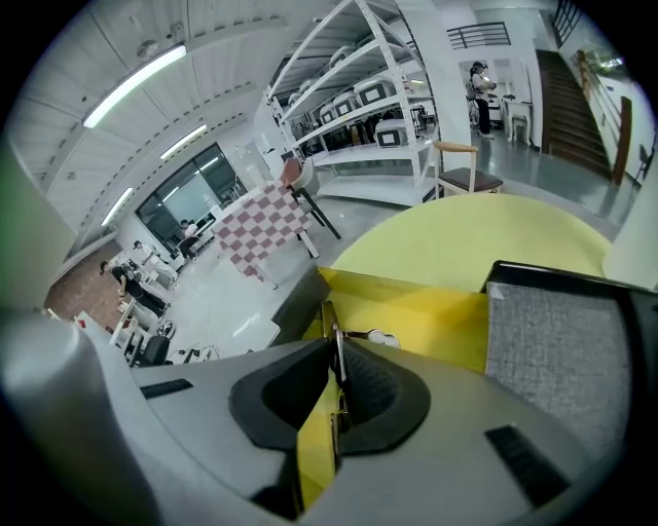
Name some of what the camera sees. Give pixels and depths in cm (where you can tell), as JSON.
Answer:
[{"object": "open yellow box", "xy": [411, 314]}, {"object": "yellow table", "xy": [483, 231]}, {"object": "checked table", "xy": [270, 231], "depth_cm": 118.2}]

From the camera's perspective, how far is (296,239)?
2.000 metres

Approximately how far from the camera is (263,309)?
134.4 centimetres

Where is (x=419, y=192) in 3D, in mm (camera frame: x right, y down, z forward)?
(749, -598, 1139)

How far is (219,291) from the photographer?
6.358 ft

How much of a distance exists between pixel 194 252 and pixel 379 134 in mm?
5590

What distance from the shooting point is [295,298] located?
0.172 m

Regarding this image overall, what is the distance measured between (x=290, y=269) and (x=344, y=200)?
1.406 m

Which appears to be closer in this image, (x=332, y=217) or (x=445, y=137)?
(x=445, y=137)

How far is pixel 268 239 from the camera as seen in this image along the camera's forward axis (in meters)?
1.206

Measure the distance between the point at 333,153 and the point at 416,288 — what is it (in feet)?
8.294

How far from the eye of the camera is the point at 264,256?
4.113 ft

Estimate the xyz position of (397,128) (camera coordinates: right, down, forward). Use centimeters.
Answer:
(57.7, -117.3, 103.9)

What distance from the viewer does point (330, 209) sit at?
2271 millimetres

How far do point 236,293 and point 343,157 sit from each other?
2.055 meters

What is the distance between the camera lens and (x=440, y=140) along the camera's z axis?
100.4cm

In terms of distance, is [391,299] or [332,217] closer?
[391,299]

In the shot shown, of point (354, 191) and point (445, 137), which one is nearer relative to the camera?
point (445, 137)
